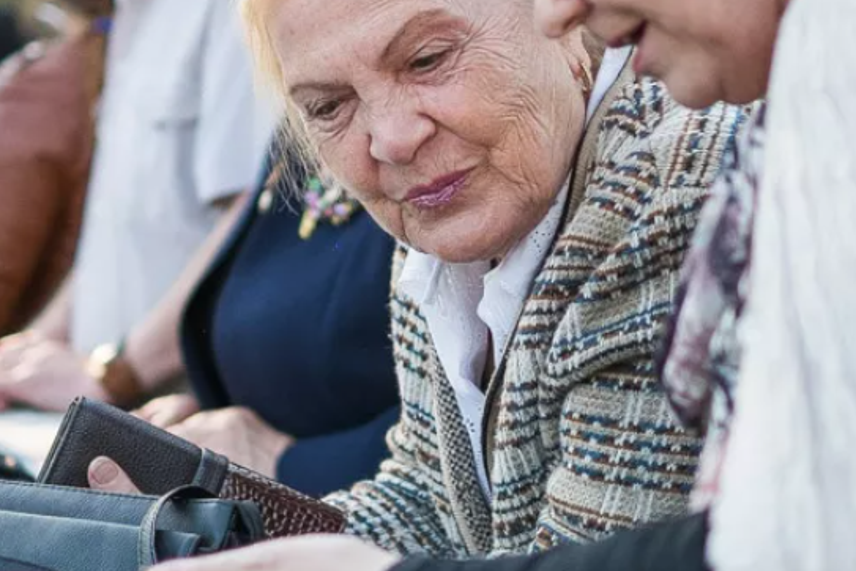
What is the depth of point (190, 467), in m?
2.451
